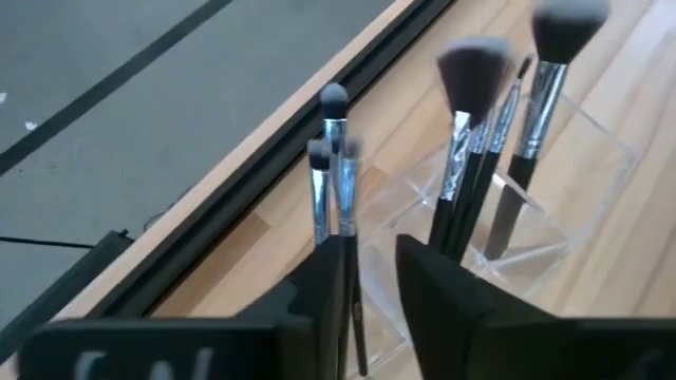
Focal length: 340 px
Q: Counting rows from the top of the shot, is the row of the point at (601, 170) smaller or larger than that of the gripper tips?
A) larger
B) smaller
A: B)
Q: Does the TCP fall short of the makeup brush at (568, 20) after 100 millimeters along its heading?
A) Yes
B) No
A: B)
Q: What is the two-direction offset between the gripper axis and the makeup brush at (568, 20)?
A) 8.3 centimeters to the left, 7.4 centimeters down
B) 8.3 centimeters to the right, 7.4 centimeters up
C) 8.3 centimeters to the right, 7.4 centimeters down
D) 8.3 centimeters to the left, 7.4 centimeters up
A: B)
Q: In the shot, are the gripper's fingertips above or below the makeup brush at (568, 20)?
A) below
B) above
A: A)
